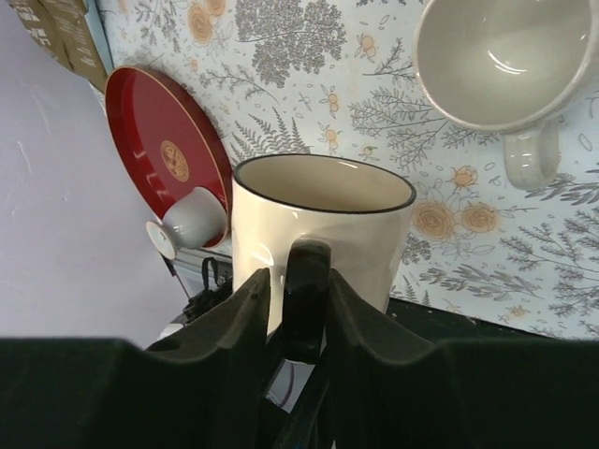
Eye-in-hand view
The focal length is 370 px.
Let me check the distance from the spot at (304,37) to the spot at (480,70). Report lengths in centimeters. 15.6 cm
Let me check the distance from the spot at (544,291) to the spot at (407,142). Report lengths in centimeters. 16.8 cm
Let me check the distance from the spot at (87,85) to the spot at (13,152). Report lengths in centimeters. 18.2 cm
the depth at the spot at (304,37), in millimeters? 327 mm
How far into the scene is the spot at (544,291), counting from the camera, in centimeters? 30.2 cm
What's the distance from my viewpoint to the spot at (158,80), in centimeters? 46.4 cm
